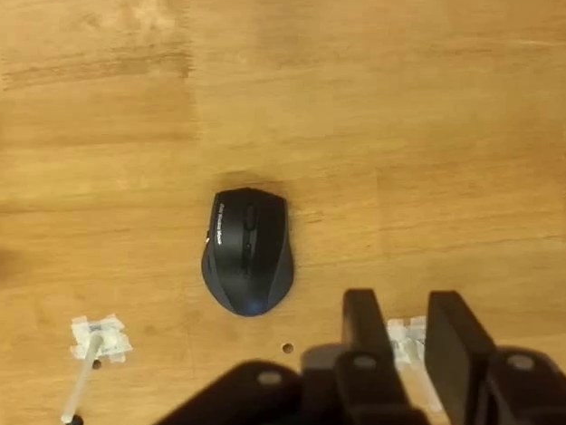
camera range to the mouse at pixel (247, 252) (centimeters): 48
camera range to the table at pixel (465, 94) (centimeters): 49
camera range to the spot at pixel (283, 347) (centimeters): 54
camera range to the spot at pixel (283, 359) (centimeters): 54
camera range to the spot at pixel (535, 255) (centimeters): 53
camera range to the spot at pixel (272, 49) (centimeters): 48
